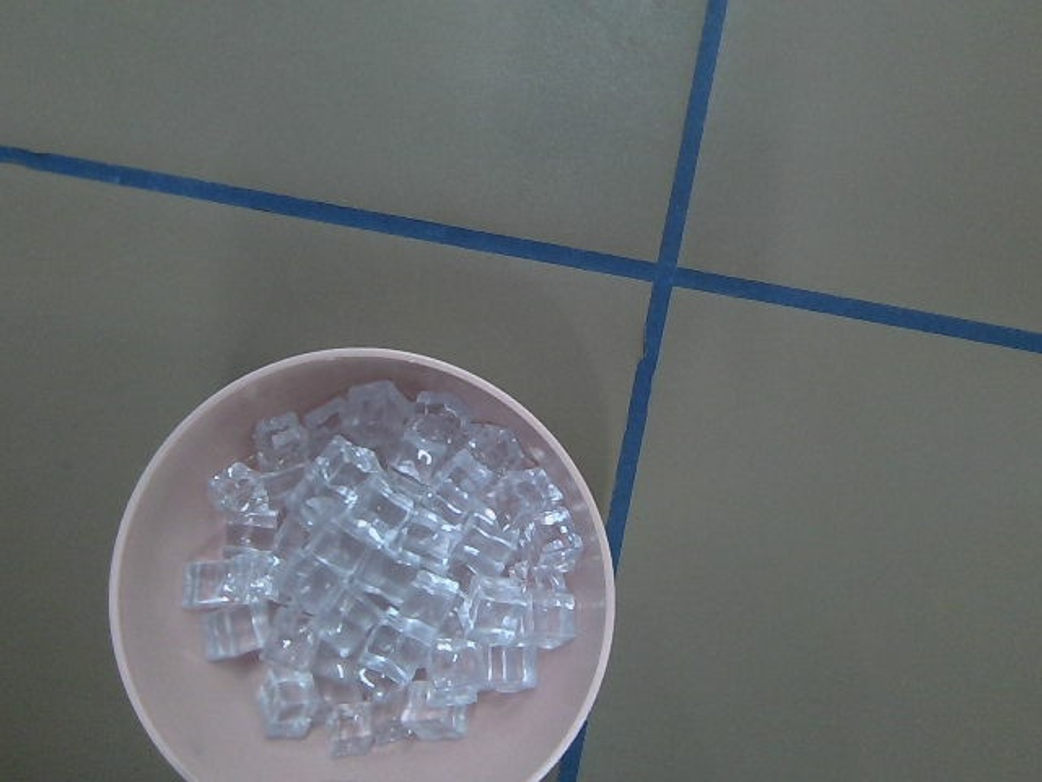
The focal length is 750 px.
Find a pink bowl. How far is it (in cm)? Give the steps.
Pixel: (192, 704)
Edges: (113, 565), (609, 565)
Span in the image = 609 − 113 = 496 px
Actual span ≈ 19.8 cm
Distance = focal length × actual span / span in the image = 750 × 19.8 / 496 = 29.9 cm
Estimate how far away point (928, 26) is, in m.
0.386
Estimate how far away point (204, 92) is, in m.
0.393
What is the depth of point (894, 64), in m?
0.387
